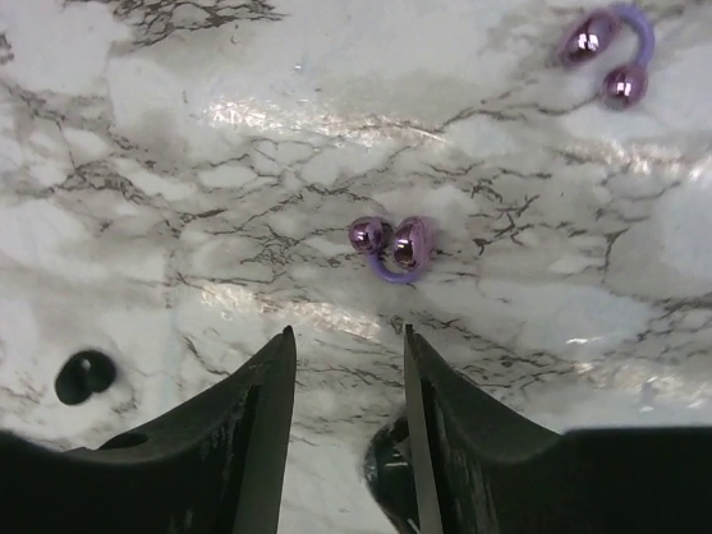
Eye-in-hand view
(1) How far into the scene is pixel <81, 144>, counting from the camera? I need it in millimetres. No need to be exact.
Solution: 213
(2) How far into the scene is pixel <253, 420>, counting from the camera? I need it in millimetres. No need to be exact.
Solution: 96
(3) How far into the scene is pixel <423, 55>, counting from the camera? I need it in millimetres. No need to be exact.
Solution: 167
